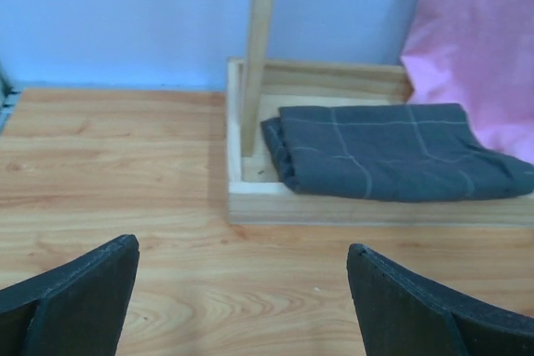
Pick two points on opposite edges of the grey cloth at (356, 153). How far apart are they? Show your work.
Real span: about 23.1 cm
Edges: (271, 155), (493, 151)
Apparent span = sqrt((493 - 271)^2 + (155 - 151)^2) = 222 px
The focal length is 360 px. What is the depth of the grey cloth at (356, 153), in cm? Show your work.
Distance = focal length * real span / apparent span = 360 * 23.1 / 222 = 37.5 cm
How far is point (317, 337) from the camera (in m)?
0.320
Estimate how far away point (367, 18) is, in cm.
49.1
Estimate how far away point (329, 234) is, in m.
0.389
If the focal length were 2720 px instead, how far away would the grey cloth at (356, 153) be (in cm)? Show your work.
Distance = focal length * real span / apparent span = 2720 * 23.1 / 222 = 283.0 cm
